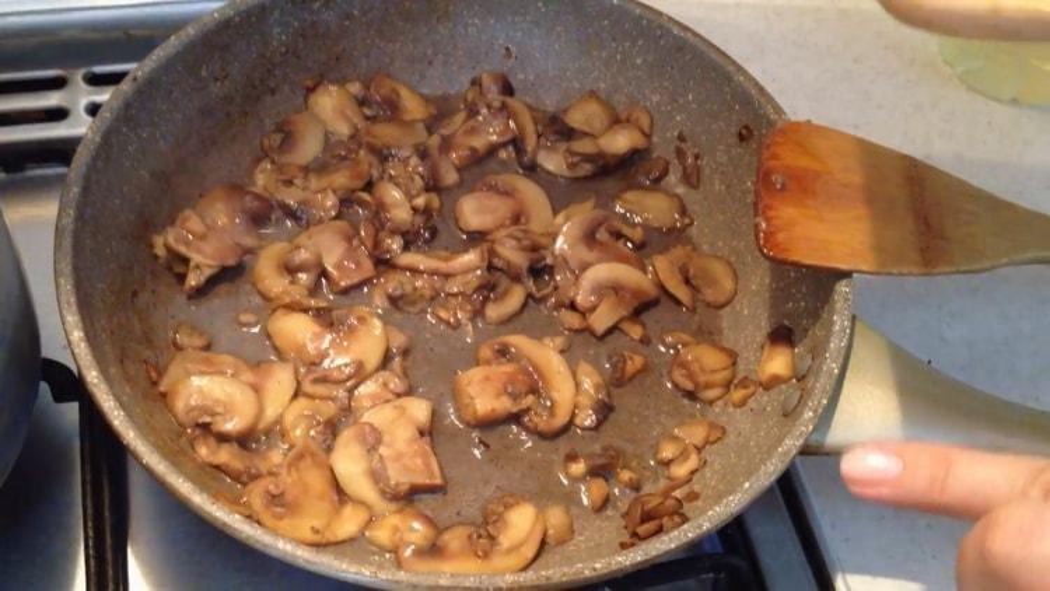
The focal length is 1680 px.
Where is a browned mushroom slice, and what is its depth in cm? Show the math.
Position in the image: (482, 545)
Opposite edges: (401, 566), (545, 528)
Apparent size = √((545 − 401)² + (566 − 528)²) = 149 px
Actual size ≈ 4.5 cm
Depth = focal length × actual size ÷ apparent size = 1680 × 4.5 ÷ 149 = 50.7 cm
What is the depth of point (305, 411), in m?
0.535
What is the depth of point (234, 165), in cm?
59.5
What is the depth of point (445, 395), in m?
0.555
